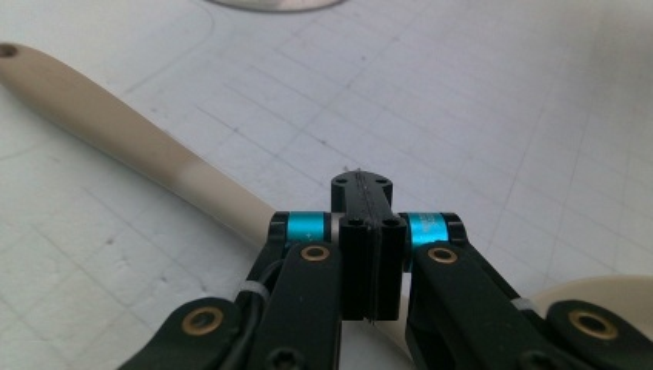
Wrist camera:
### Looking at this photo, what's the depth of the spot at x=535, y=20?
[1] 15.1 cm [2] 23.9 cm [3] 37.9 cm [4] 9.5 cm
[2] 23.9 cm

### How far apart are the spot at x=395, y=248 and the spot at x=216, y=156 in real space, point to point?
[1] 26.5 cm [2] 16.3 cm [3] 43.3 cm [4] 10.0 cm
[4] 10.0 cm

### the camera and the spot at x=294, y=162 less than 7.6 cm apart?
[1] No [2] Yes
[1] No

